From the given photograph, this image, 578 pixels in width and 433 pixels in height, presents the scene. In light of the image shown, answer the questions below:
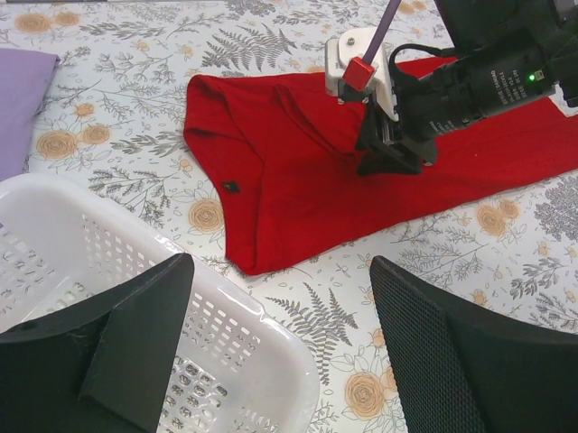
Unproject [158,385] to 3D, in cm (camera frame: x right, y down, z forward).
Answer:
(-3.9, 5.3, 11.2)

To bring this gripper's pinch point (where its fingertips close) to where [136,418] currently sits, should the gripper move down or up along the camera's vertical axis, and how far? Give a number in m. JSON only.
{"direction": "down", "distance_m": 0.036}

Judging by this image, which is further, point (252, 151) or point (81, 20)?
point (81, 20)

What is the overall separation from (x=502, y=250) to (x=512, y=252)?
14 mm

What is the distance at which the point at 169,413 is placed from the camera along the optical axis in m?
0.29

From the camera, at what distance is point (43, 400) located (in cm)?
6.1

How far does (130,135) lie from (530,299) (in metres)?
0.51

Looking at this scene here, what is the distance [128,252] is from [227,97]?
9.71 inches

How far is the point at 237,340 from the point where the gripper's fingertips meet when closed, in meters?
0.14

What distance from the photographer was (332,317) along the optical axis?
359 millimetres

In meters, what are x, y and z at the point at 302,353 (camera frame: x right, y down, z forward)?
(0.013, 0.089, 0.235)

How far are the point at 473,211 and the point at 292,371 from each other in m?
0.36

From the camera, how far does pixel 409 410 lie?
0.10m

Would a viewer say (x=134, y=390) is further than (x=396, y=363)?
No

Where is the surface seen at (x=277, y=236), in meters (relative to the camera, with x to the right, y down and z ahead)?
(-0.004, 0.018, 0.382)

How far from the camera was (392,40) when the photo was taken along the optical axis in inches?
23.87

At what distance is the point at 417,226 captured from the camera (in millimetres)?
434

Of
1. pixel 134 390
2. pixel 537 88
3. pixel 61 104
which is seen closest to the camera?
pixel 134 390

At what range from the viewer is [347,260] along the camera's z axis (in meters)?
0.39

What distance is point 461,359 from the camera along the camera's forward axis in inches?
2.85

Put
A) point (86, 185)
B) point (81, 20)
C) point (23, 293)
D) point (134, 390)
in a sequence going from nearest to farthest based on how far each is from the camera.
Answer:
point (134, 390) → point (23, 293) → point (86, 185) → point (81, 20)

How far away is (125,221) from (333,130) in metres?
0.30

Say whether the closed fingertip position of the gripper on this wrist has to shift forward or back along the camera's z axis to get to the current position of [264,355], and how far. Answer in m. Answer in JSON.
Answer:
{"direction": "forward", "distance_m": 0.100}

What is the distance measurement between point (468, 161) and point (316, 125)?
22.7cm

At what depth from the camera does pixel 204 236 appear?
37.0 cm

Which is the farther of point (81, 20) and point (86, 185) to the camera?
point (81, 20)

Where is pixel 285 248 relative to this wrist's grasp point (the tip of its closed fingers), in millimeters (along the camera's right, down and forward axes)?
(6, 12, 226)
